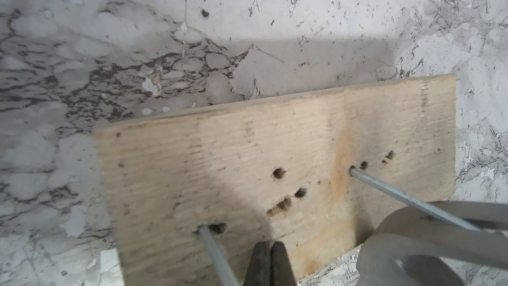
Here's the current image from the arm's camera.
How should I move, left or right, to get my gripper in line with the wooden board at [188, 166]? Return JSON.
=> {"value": "left"}
